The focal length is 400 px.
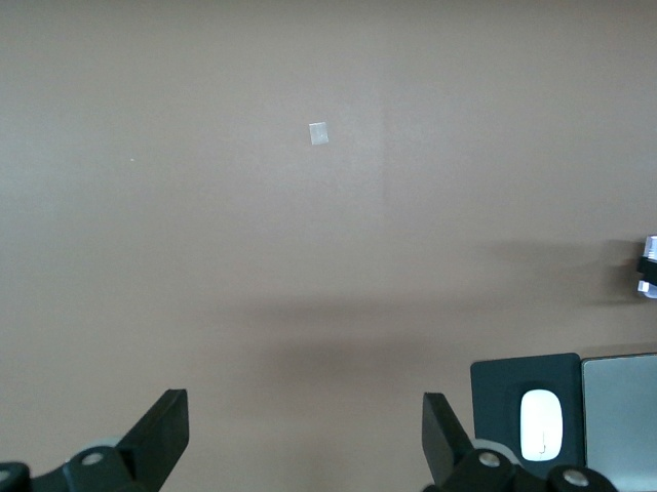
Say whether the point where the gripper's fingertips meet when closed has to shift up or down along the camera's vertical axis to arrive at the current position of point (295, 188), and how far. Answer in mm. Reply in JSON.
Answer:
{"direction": "up", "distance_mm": 153}

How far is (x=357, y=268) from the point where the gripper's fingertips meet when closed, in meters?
0.43

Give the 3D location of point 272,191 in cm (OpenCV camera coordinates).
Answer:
(-8.6, -8.6, 58.0)

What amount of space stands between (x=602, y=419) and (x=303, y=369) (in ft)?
1.47

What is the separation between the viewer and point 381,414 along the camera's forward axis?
1.998 feet

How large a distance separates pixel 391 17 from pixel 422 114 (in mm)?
137

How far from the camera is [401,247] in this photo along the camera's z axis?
0.58 metres

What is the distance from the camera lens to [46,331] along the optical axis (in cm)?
62.0

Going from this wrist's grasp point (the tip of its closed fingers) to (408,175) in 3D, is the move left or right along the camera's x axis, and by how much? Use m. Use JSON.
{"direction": "right", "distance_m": 0.119}

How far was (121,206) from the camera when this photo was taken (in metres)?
0.59

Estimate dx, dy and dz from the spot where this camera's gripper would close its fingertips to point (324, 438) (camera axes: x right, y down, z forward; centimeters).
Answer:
(0.0, 23.1, 45.3)

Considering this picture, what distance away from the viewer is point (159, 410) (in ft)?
0.43

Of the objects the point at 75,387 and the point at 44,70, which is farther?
the point at 75,387

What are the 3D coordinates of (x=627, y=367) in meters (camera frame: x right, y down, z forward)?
(0.430, 0.170, 0.573)

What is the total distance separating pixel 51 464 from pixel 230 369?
343mm

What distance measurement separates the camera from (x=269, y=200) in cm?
58.2

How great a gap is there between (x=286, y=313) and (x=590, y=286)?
0.45 metres

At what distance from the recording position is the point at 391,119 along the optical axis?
22.05 inches

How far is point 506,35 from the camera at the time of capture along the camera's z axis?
53.9 centimetres

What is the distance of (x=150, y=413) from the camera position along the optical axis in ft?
0.42

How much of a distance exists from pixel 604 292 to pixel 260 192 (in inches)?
20.53

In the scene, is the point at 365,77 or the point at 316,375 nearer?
the point at 365,77

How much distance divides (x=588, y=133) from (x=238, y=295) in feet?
1.81

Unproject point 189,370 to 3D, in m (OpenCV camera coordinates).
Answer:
(-0.221, 0.187, 0.616)

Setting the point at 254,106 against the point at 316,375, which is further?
the point at 316,375
